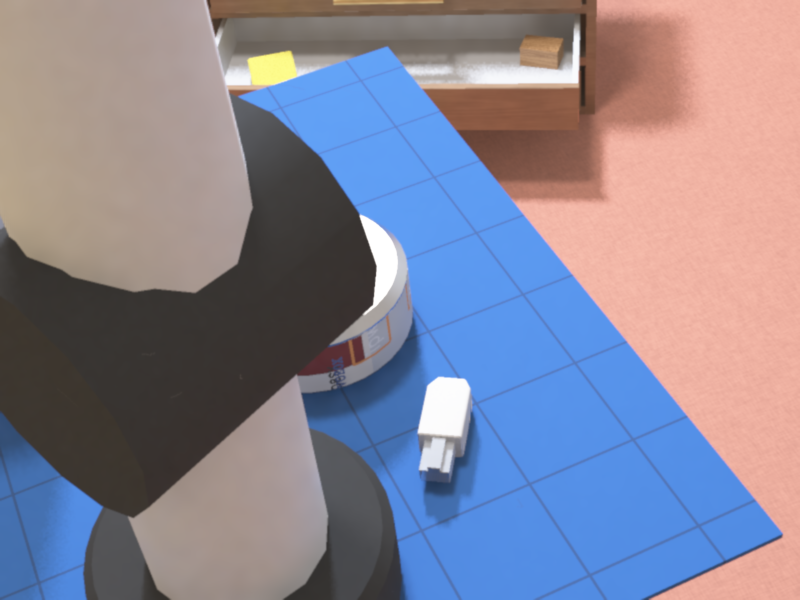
The camera is separated from point (389, 291) by 53.6 cm.
In the real scene, the plug at pixel (443, 427) and point (484, 221) are separated by 13.5 cm, point to point.
Measured from the camera, the farther of point (64, 425) and the plug at pixel (443, 427) is the plug at pixel (443, 427).
Of point (484, 221) and point (403, 473), nearest the camera position is point (403, 473).
The distance between the lens and point (397, 249) is 55.5 cm.
